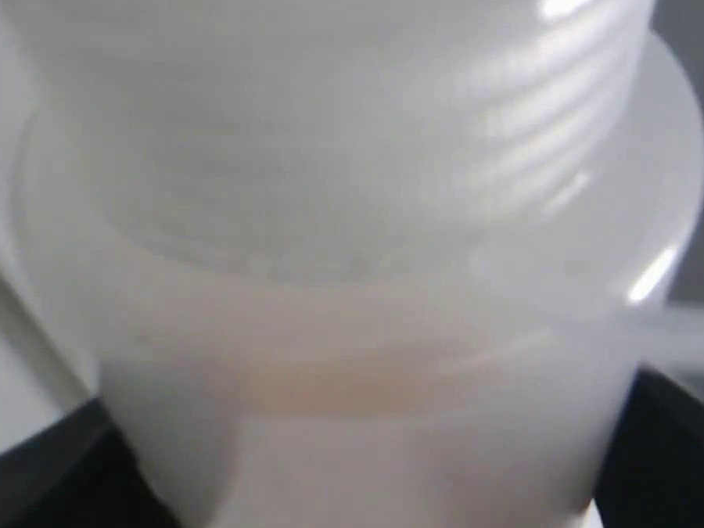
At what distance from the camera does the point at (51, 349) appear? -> 28.8 cm
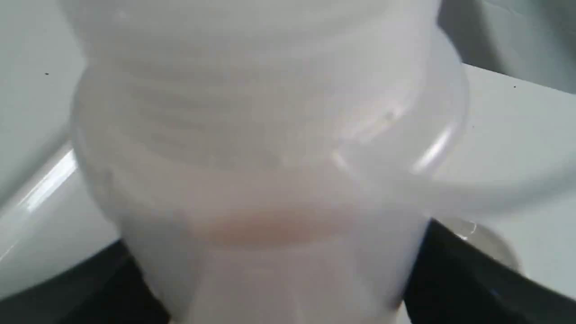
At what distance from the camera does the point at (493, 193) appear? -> 26.7 cm
